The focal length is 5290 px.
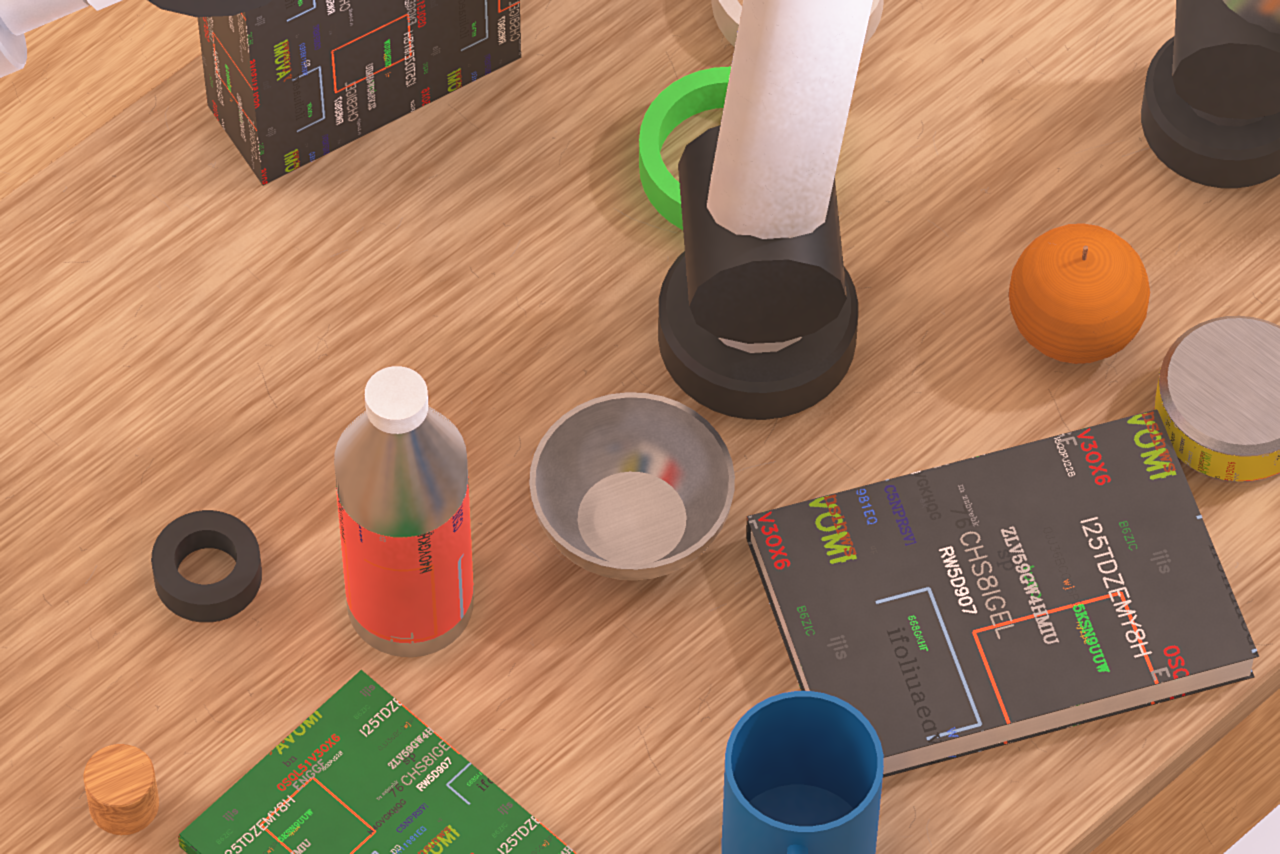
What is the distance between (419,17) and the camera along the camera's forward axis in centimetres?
279.1

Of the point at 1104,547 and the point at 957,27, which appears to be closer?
the point at 1104,547

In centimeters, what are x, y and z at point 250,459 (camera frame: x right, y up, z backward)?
(-20.2, -1.7, -274.7)

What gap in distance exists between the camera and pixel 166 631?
2.69 metres

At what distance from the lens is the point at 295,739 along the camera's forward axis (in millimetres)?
2648

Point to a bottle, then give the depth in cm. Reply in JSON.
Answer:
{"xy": [404, 519], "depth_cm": 256.8}

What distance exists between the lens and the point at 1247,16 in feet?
8.98

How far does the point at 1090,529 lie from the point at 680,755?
9.52 inches

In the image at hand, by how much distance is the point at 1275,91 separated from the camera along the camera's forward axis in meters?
2.77

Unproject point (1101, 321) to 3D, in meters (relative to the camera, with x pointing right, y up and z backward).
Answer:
(0.238, 0.054, -2.730)

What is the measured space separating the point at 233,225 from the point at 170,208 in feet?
0.12

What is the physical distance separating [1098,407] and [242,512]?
450 millimetres

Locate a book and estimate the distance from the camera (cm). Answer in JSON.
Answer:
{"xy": [1005, 592], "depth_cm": 268.2}

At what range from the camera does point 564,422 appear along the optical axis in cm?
271.0

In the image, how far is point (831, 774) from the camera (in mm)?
2628

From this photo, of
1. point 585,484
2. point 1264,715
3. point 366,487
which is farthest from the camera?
point 1264,715

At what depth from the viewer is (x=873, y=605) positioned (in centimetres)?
267.8

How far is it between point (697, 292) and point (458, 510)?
176 millimetres
